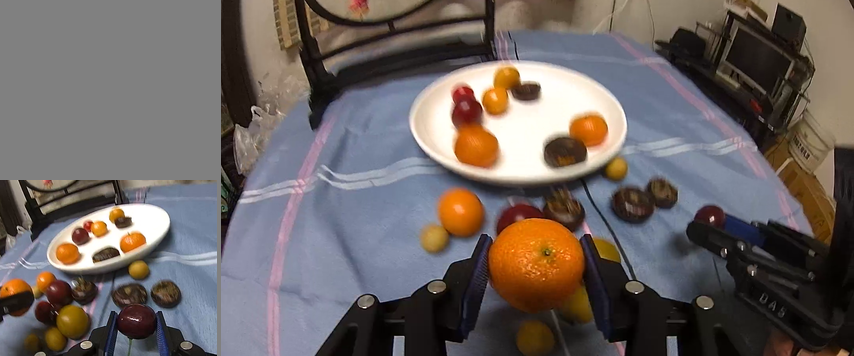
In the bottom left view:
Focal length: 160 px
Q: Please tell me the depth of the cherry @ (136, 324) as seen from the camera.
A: 10.1 cm
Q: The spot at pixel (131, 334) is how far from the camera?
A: 10.2 cm
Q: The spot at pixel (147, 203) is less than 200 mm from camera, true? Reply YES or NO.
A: NO
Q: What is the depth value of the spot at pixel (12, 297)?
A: 13.3 cm
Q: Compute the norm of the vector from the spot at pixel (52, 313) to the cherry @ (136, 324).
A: 14.3 cm
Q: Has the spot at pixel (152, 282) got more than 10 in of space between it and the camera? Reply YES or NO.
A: NO
